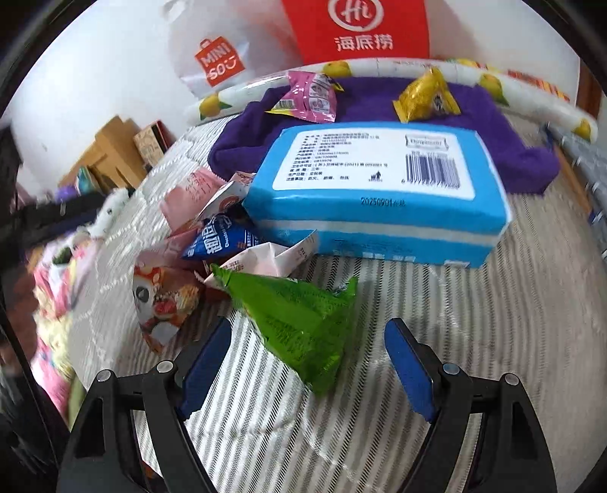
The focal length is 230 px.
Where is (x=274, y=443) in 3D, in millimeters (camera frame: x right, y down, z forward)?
(-21, 112, 107)

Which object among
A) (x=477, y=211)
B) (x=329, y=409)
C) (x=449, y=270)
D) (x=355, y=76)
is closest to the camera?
(x=477, y=211)

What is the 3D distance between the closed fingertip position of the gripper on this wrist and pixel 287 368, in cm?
3.5

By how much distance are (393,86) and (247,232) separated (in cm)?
31.0

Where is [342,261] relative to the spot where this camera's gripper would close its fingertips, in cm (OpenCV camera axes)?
(2.2, -3.4, 3.2)

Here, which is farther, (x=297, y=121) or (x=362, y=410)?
(x=297, y=121)

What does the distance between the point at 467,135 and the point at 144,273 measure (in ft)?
0.80

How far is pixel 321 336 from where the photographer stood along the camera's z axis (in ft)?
0.34

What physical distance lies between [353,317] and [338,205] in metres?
0.07

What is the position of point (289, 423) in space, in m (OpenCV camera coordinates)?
(-0.011, 0.098, 0.113)

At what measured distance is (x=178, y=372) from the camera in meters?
0.07

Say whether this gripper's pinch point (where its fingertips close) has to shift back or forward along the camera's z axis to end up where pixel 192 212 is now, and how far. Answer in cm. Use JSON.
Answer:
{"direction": "forward", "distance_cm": 7.6}

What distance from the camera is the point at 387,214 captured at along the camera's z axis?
11.4 cm

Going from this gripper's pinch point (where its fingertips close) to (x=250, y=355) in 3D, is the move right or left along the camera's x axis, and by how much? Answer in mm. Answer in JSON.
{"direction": "left", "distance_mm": 39}

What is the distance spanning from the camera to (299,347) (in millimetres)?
98

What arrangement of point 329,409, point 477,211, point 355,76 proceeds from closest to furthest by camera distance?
1. point 477,211
2. point 329,409
3. point 355,76

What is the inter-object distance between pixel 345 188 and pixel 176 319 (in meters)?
0.13

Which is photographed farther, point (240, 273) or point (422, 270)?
point (422, 270)

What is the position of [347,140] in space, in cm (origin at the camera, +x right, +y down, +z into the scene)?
(2.6, -7.7, 13.7)

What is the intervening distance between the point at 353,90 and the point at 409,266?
29.0cm

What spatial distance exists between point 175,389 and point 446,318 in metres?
0.14

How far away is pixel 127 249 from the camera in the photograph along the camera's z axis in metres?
0.25

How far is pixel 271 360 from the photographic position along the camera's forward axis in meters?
0.14

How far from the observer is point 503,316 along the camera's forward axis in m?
0.11

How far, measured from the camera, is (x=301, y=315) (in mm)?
98

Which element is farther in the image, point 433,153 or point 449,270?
point 449,270

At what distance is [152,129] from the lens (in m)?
0.57
